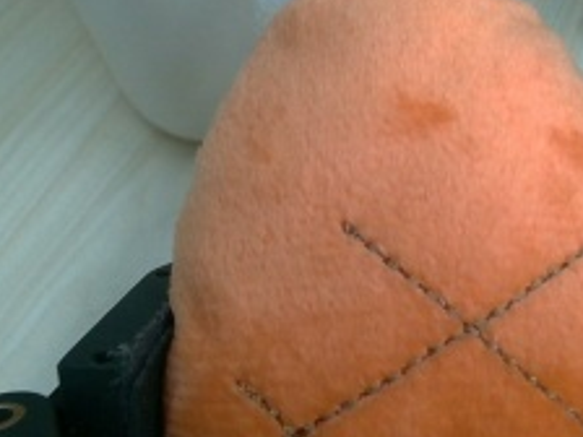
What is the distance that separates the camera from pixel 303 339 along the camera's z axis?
6.5 centimetres

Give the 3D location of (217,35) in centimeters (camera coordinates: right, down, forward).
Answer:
(-2.1, -5.4, 17.6)

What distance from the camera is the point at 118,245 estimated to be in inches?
8.87

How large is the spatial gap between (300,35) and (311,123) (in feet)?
0.046

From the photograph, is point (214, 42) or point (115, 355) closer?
point (115, 355)

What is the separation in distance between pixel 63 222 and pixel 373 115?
187mm

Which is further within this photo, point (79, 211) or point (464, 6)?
point (79, 211)

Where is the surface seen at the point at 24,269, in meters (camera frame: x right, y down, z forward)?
(-0.097, 0.019, 0.222)

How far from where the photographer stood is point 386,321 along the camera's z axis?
0.063 m

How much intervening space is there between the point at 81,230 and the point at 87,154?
0.105ft

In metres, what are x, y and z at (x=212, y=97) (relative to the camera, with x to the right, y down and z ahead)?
(-0.027, -0.042, 0.204)

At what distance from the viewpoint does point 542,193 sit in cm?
6.3

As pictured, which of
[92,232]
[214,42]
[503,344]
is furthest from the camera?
[92,232]

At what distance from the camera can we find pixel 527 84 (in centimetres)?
6.8

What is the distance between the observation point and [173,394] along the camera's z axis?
0.237 feet

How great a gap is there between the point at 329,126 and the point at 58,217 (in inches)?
7.29

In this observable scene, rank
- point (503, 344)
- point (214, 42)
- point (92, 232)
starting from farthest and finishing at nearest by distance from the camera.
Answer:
1. point (92, 232)
2. point (214, 42)
3. point (503, 344)

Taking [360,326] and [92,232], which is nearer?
[360,326]

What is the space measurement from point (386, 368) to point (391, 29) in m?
0.042

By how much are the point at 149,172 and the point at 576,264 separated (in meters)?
0.197

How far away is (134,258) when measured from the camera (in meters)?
0.223

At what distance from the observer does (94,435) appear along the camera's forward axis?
6.9cm

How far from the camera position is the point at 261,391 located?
0.066 m
